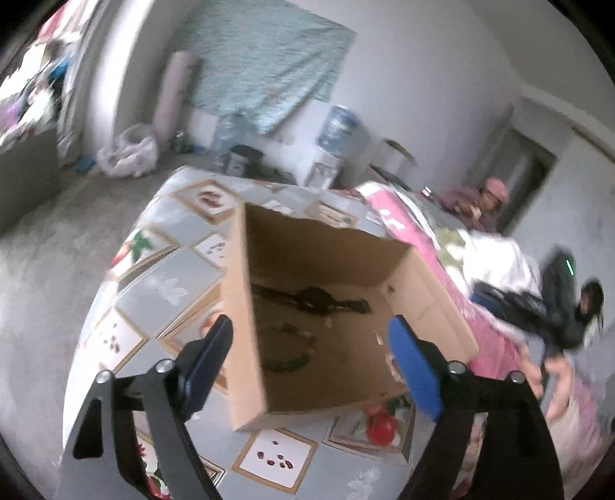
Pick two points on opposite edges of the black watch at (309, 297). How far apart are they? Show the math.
Actual span ~ 4.1 cm
Opposite edges: (306, 313), (313, 286)
Apparent span = sqrt((313 - 306)**2 + (313 - 286)**2) = 28 px
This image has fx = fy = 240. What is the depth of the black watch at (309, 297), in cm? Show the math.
Distance from the camera = focal length * actual span / apparent span = 240 * 4.1 / 28 = 35.1 cm
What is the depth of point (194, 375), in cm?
7.0
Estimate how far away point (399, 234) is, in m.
0.675
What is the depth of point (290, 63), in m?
1.332
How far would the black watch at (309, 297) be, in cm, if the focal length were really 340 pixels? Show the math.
Distance from the camera = focal length * actual span / apparent span = 340 * 4.1 / 28 = 49.8 cm
